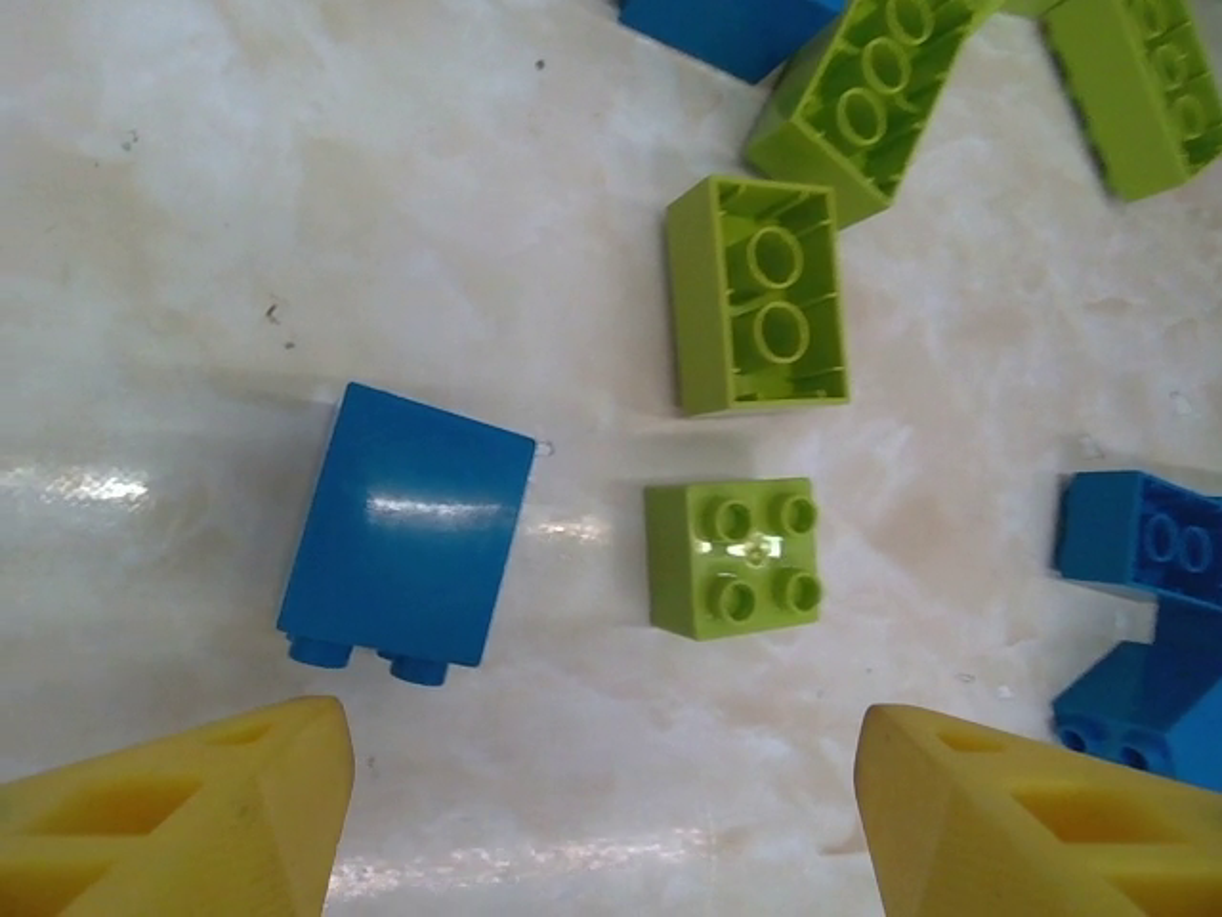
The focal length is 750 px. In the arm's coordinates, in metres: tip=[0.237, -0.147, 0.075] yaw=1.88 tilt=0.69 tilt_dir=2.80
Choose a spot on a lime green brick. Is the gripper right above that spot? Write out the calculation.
Lime green brick: pixel (732, 543)
Where the gripper would land: (465, 657)
Offset right in the picture ≈ 0.046 m
Offset up in the picture ≈ 0.023 m
Picture right, in the arm's axes = (cos(yaw), sin(yaw)) = (cos(1.88), sin(1.88)) = (-0.304, 0.953)
Picture up, in the arm's axes = (-sin(yaw), cos(yaw)) = (-0.953, -0.304)
Move = offset right × picture right + offset up × picture up = 0.046 × (-0.304, 0.953) + 0.023 × (-0.953, -0.304) = (-0.036, 0.037) m
Goal = tip + move = (0.237, -0.147) + (-0.036, 0.037) = (0.201, -0.110) m
Length of the move = √((-0.036)² + 0.037²) = 0.052 m
Lined up (within 0.02 m)? 0.052 ≥ 0.02, so no
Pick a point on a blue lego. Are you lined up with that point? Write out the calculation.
Blue lego: pixel (396, 574)
Where the gripper would land: (465, 657)
Offset right in the picture ≈ -0.020 m
Offset up in the picture ≈ 0.019 m
Picture right, in the arm's axes = (cos(yaw), sin(yaw)) = (cos(1.88), sin(1.88)) = (-0.304, 0.953)
Picture up, in the arm's axes = (-sin(yaw), cos(yaw)) = (-0.953, -0.304)
Move = offset right × picture right + offset up × picture up = -0.020 × (-0.304, 0.953) + 0.019 × (-0.953, -0.304) = (-0.012, -0.025) m
Goal = tip + move = (0.237, -0.147) + (-0.012, -0.025) = (0.225, -0.172) m
Length of the move = √((-0.012)² + (-0.025)²) = 0.028 m
Lined up (within 0.02 m)? 0.028 ≥ 0.02, so no
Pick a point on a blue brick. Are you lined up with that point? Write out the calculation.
Blue brick: pixel (1138, 533)
Where the gripper would land: (465, 657)
Offset right in the picture ≈ 0.183 m
Offset up in the picture ≈ 0.023 m
Picture right, in the arm's axes = (cos(yaw), sin(yaw)) = (cos(1.88), sin(1.88)) = (-0.304, 0.953)
Picture up, in the arm's axes = (-sin(yaw), cos(yaw)) = (-0.953, -0.304)
Move = offset right × picture right + offset up × picture up = 0.183 × (-0.304, 0.953) + 0.023 × (-0.953, -0.304) = (-0.078, 0.167) m
Goal = tip + move = (0.237, -0.147) + (-0.078, 0.167) = (0.159, 0.020) m
Length of the move = √((-0.078)² + 0.167²) = 0.184 m
Lined up (within 0.02 m)? 0.184 ≥ 0.02, so no
